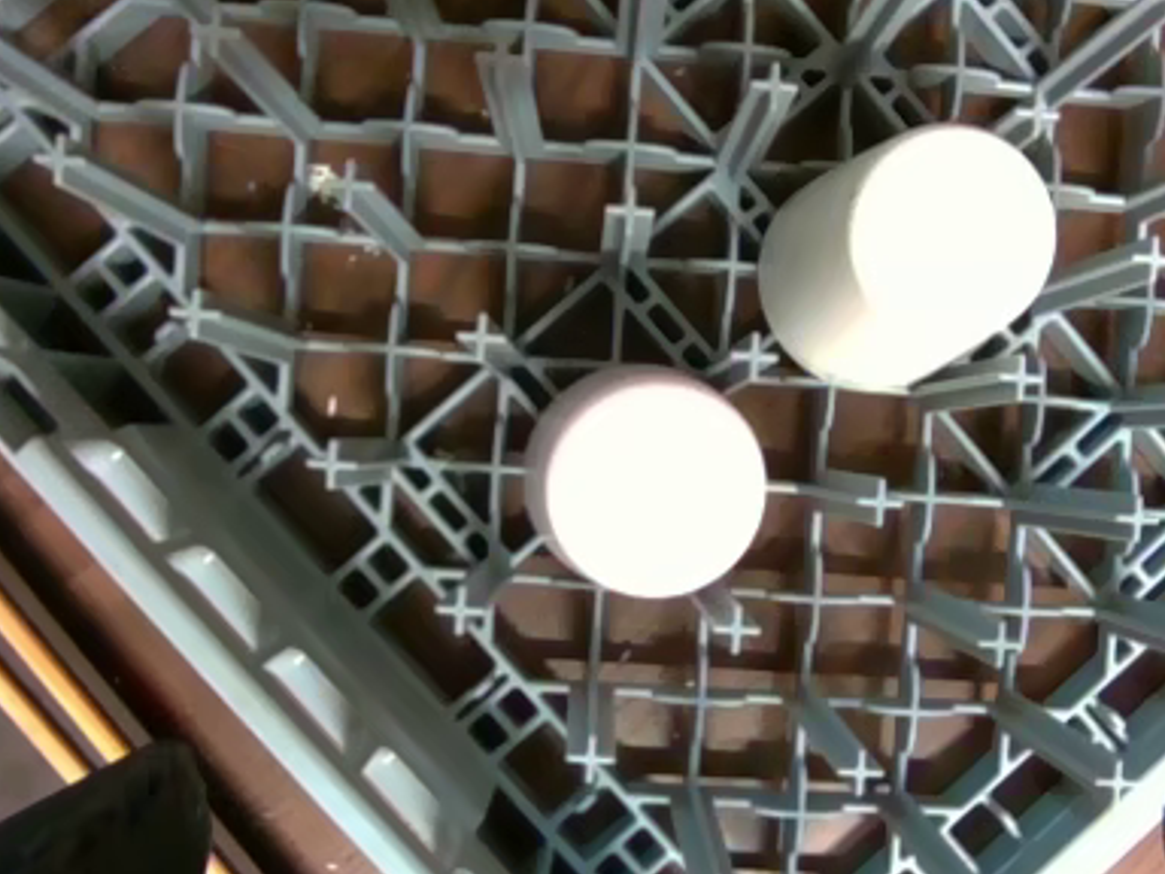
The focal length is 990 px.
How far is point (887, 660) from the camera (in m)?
0.364
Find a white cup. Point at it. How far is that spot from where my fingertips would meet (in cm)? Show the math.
Where the fingertips would meet: at (671, 824), depth ≈ 9.5 cm
White cup: at (908, 244), depth ≈ 25.8 cm
Forward = object depth − fingertip depth = 25.8 − 9.5 = 16.3 cm
Right of the fingertips ≈ 6.2 cm
Down from the fingertips ≈ -9.2 cm
Straight-line distance = √(forward² + right² + down²) = √(16.3² + 6.2² + (-9.2)²) = 19.7 cm
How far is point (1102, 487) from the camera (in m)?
0.356
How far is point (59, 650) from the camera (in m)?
0.339
